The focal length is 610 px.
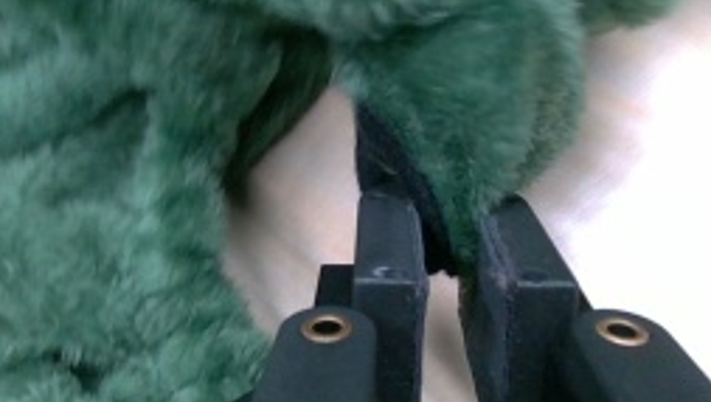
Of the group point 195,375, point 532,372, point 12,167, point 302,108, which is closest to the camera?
point 532,372

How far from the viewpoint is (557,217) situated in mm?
128

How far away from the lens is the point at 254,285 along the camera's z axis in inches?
4.91

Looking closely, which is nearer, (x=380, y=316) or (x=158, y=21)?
(x=380, y=316)

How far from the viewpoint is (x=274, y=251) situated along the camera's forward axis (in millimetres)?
131

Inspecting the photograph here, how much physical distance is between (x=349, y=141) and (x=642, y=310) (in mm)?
70

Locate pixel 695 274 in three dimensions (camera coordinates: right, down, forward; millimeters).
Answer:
(67, 14, 118)

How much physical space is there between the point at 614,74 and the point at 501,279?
0.09 m

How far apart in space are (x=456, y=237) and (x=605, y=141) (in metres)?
0.06

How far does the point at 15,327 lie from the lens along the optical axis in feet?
0.33

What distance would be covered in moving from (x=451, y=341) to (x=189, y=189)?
0.06 metres

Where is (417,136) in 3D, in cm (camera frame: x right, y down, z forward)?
(0.9, -1.0, 9.1)

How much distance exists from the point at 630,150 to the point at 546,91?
5.0 centimetres

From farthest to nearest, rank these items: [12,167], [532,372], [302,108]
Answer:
1. [302,108]
2. [12,167]
3. [532,372]

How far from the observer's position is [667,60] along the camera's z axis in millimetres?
140

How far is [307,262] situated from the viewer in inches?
5.10

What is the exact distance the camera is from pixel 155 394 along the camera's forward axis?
0.315 feet

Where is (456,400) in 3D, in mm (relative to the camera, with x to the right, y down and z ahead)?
(16, 32, 97)

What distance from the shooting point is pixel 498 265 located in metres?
0.08

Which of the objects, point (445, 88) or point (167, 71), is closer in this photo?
point (445, 88)

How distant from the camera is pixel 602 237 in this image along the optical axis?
125 millimetres

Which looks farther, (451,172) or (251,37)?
(251,37)

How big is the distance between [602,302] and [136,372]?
0.283 feet
